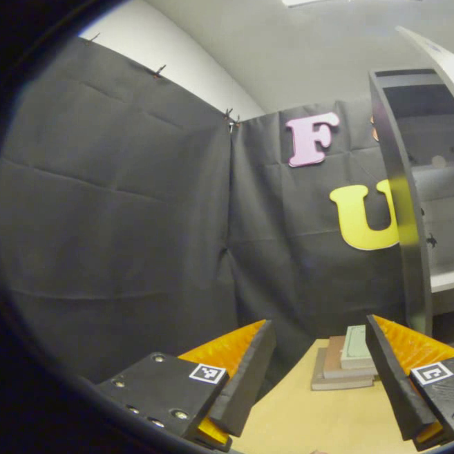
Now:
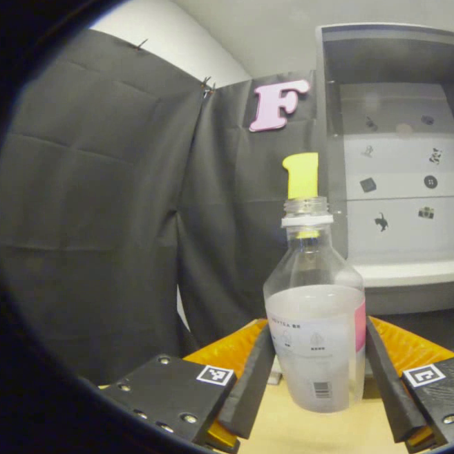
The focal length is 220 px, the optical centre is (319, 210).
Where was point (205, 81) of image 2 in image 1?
[228, 113]
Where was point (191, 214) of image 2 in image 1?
[241, 250]
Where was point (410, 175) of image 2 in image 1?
[449, 199]
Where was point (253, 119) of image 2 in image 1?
[292, 154]
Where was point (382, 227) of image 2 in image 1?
[432, 245]
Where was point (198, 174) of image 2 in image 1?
[244, 210]
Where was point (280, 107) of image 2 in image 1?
[315, 141]
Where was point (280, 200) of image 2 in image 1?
[334, 231]
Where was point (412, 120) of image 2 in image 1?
[444, 151]
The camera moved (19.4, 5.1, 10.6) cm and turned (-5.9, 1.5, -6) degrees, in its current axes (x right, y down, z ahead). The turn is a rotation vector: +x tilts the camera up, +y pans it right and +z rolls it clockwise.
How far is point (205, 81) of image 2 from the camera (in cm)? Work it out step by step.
In image 1: (228, 113)
Lens distortion: too large to triangulate
Estimated depth ≈ 110.6 cm
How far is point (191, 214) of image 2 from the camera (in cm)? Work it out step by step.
In image 1: (241, 250)
Lens distortion: too large to triangulate
Estimated depth ≈ 95.2 cm
